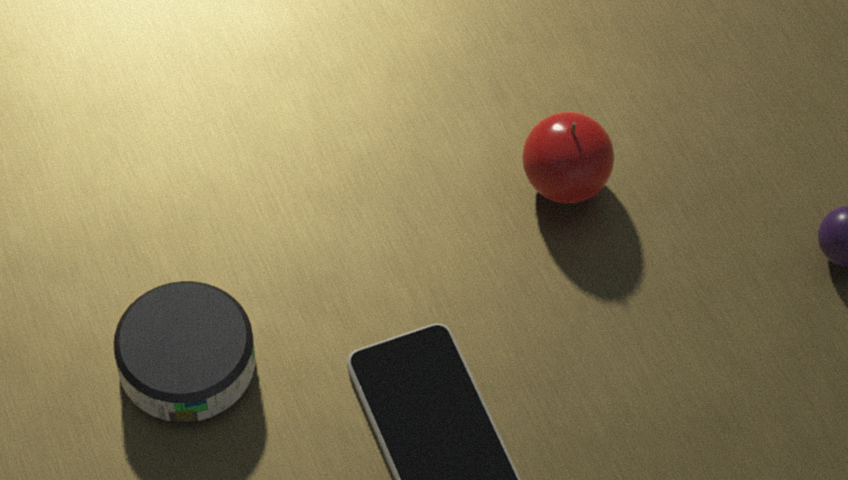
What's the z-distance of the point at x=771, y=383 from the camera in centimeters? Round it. 113 cm
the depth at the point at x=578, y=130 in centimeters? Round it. 116 cm
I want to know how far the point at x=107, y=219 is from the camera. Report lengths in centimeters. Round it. 118 cm
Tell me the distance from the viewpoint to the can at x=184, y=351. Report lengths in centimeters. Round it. 109 cm
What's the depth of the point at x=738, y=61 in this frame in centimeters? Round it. 126 cm
